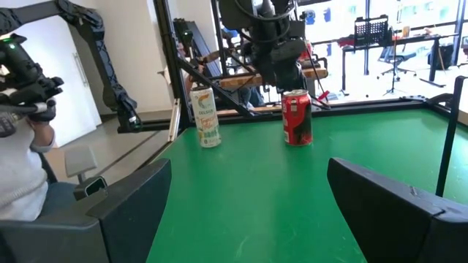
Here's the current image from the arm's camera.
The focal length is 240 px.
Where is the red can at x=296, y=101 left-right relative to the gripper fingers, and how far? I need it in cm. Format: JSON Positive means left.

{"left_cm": -12.7}

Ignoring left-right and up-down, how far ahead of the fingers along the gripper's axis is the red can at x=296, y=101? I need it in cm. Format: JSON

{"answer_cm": 41.5}

